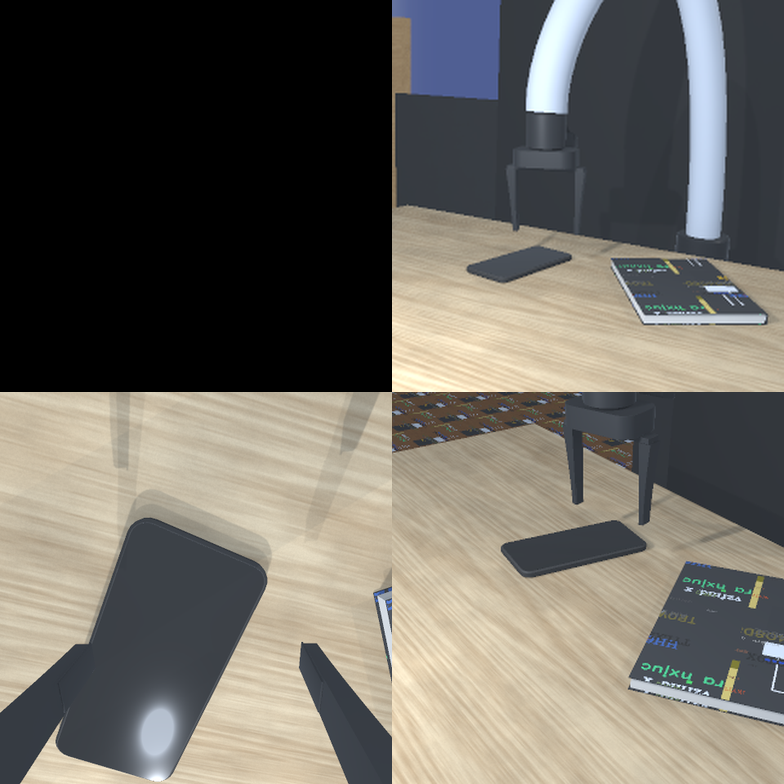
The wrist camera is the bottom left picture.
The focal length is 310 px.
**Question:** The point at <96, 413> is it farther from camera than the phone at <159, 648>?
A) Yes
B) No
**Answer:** B

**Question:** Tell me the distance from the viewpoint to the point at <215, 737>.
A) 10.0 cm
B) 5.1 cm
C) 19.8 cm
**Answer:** C

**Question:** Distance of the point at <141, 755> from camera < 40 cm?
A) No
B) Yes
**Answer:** B

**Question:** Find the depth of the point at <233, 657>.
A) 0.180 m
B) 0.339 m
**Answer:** A

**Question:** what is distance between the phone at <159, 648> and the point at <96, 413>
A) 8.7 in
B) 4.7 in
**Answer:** B

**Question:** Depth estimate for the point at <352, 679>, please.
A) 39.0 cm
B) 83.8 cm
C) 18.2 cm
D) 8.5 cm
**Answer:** C

